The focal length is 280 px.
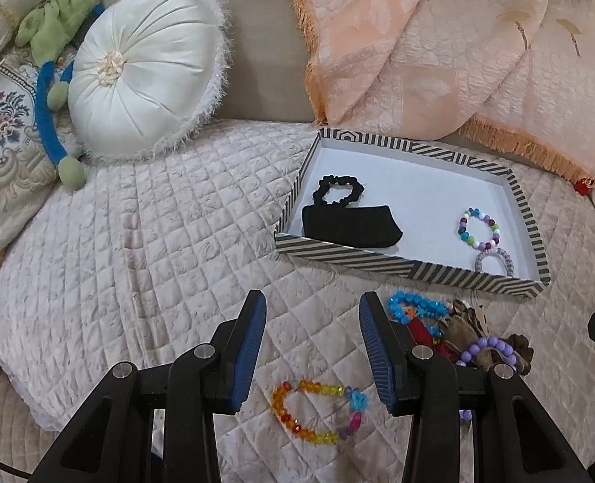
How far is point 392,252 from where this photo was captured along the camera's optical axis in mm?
307

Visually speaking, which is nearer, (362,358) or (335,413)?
(335,413)

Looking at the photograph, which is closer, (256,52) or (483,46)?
(483,46)

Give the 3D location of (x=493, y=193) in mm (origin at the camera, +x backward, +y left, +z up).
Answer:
(-367, -312, 74)

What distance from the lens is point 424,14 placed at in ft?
1.098

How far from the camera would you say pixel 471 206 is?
1.152 ft

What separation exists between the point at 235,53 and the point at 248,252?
16.67 inches

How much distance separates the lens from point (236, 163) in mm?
434

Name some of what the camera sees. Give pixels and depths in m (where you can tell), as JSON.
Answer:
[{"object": "striped tray", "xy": [406, 263], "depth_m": 0.264}, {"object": "blue bead bracelet", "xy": [415, 306]}, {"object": "multicoloured bead bracelet", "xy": [479, 228]}, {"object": "orange-yellow bead bracelet", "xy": [314, 411]}, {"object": "peach fringed blanket", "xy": [452, 47], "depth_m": 0.342}, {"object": "black pouch", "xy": [351, 226], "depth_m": 0.299}]

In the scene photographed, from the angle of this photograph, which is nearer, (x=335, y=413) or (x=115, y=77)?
(x=335, y=413)

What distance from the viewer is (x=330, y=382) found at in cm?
22.0

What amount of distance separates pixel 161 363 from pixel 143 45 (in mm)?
493

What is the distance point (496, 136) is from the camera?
0.400 metres

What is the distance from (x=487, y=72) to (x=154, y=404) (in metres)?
0.554

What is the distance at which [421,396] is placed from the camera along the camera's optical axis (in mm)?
61

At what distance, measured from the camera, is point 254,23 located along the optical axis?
422mm

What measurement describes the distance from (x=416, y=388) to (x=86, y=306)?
355 mm

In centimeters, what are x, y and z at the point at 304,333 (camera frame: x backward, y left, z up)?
(-25.3, -0.6, -8.5)
